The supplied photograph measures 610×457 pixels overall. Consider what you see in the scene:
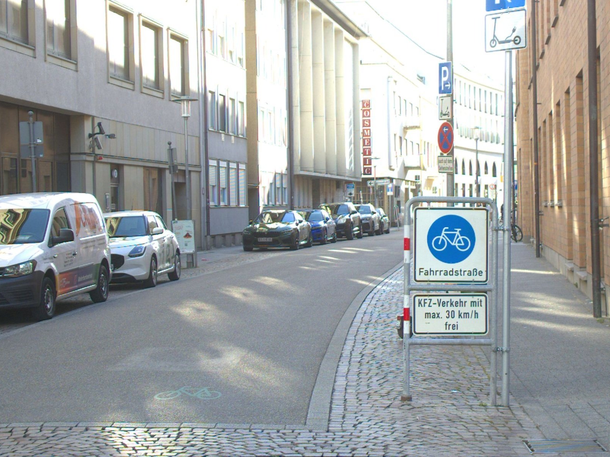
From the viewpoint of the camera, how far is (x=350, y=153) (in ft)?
249

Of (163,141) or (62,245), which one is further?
(163,141)

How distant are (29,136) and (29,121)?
19.2 ft

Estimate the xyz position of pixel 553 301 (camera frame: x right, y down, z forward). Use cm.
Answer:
(381, 112, 2003)

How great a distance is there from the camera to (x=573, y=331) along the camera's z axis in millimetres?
15541

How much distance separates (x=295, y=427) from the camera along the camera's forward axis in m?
9.31

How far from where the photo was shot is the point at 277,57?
55898 mm

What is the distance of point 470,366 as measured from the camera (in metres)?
12.8

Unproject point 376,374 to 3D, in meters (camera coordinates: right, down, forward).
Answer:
(0.66, 1.33, 12.01)

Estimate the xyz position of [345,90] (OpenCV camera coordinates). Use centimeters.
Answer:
(225, -755, 7213)

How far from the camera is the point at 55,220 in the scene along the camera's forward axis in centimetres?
1975

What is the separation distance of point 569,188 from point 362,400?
59.0 ft

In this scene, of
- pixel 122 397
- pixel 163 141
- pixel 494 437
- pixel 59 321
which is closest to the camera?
pixel 494 437

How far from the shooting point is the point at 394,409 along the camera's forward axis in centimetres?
1009

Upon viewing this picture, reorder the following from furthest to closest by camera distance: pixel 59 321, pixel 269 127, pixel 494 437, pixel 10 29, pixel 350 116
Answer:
pixel 350 116 → pixel 269 127 → pixel 10 29 → pixel 59 321 → pixel 494 437

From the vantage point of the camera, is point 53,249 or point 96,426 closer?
point 96,426

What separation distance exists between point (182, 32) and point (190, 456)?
111ft

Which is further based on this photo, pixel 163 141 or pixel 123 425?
pixel 163 141

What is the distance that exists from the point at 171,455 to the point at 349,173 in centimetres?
6483

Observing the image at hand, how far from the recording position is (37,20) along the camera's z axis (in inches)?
1147

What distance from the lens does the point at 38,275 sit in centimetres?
1775

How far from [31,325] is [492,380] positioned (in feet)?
25.9

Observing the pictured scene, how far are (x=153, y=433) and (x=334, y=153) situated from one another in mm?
59917
